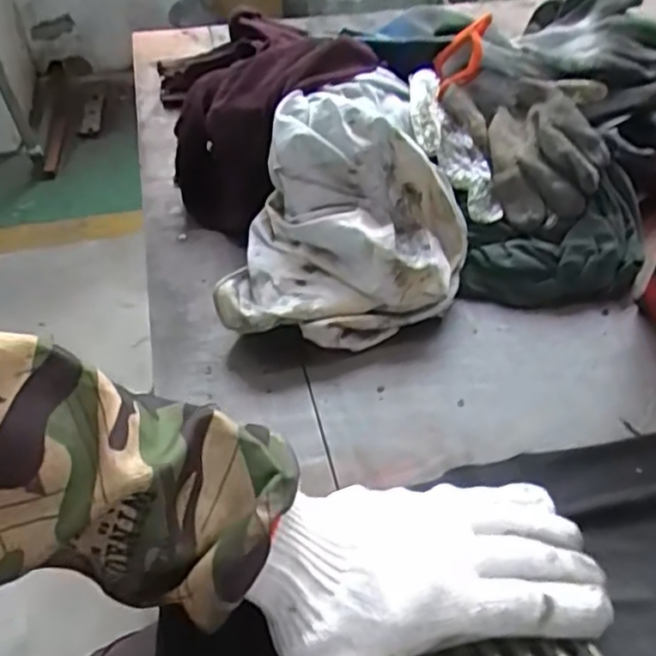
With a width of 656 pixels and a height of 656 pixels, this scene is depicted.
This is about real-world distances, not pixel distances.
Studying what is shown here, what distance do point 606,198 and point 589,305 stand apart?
0.315 ft

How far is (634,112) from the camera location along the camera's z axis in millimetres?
606

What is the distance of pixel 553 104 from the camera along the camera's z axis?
1.888 feet

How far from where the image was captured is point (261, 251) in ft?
1.729

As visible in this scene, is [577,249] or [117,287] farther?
[117,287]

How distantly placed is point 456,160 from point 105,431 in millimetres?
420

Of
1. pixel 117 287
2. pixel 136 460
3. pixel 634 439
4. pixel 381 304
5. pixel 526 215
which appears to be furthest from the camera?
pixel 117 287

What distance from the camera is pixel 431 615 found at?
0.309 metres

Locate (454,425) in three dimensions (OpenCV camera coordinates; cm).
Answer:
(8.3, 6.4, 44.3)

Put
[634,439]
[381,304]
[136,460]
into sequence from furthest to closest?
[381,304] > [634,439] > [136,460]

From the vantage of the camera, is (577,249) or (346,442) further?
(577,249)

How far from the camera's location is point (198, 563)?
291 mm

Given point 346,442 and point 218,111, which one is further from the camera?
point 218,111

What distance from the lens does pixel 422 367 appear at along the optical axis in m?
0.480

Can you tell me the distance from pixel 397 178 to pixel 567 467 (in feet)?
0.834

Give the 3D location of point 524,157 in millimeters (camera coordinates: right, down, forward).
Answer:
(166, -144, 570)

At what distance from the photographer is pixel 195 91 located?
0.636 m

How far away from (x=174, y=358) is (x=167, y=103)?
380mm

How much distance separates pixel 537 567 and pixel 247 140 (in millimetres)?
440

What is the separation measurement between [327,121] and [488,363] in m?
0.224

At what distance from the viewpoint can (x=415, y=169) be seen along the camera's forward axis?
0.526m

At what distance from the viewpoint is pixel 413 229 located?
0.530 meters

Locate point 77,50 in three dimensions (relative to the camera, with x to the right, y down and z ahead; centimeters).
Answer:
(-87.6, -97.2, 235.5)
